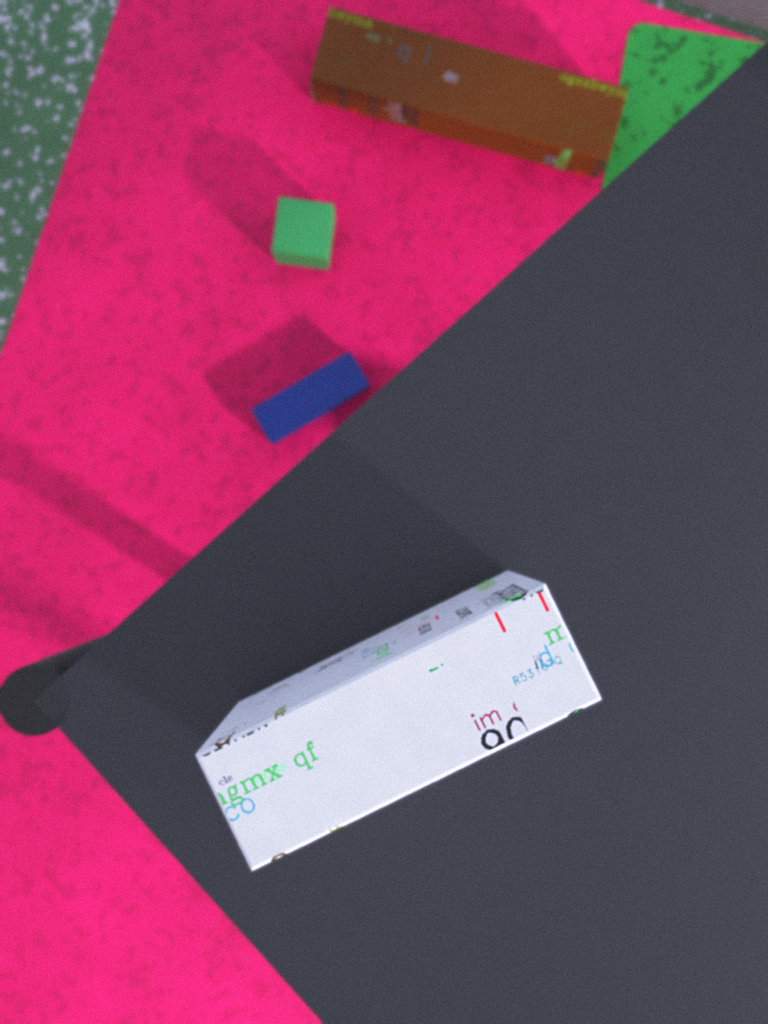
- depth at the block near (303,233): 69.0cm
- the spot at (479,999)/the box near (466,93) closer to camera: the spot at (479,999)
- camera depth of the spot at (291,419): 70.3cm
